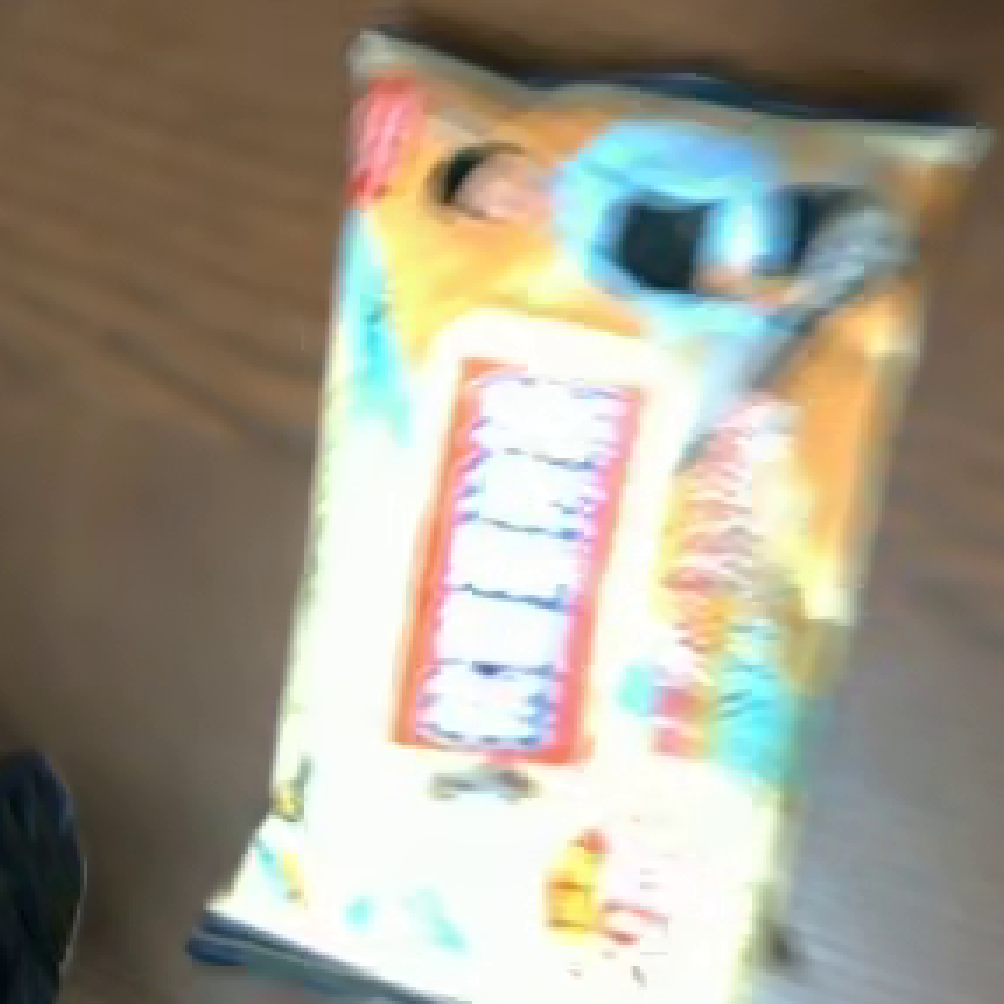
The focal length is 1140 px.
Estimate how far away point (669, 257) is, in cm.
22.2
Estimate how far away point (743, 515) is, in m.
0.23
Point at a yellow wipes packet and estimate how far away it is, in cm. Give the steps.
Pixel: (627, 337)
Edges: (317, 507), (854, 603)
Apparent size = sqrt((854 - 317)^2 + (603 - 507)^2) = 546 px
Real size: about 11.6 cm
Depth = focal length * real size / apparent size = 1140 * 11.6 / 546 = 24.2 cm
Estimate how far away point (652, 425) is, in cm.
22.0
